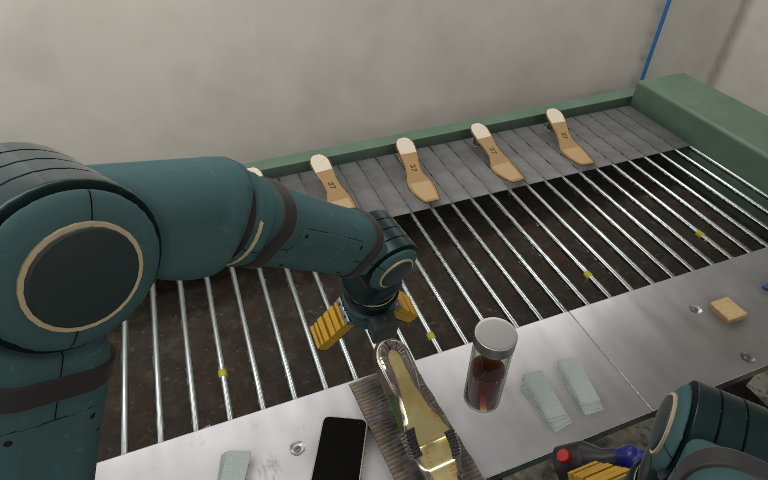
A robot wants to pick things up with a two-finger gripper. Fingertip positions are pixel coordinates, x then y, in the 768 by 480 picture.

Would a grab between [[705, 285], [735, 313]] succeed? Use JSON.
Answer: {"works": false, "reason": "finger_hits_object"}

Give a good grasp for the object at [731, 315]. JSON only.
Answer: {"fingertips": [[704, 303], [747, 323]]}

